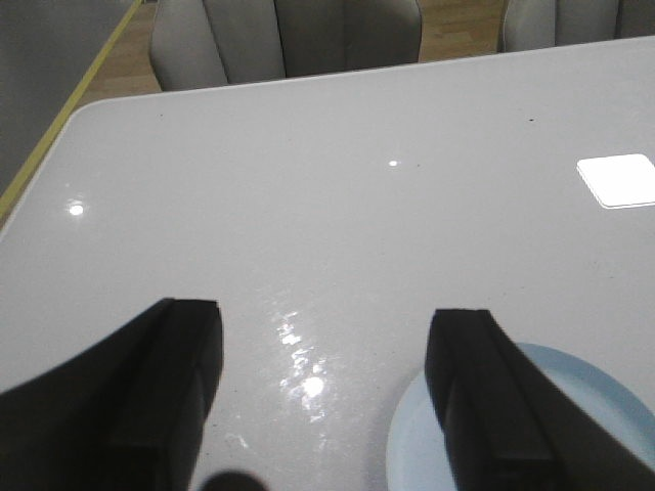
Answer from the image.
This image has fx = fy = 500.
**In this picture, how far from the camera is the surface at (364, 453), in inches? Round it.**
14

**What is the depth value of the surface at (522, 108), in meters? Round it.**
0.64

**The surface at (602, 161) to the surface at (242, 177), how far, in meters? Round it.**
0.40

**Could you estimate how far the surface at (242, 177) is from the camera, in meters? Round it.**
0.59

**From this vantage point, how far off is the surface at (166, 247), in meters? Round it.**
0.52

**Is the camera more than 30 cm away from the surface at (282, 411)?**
yep

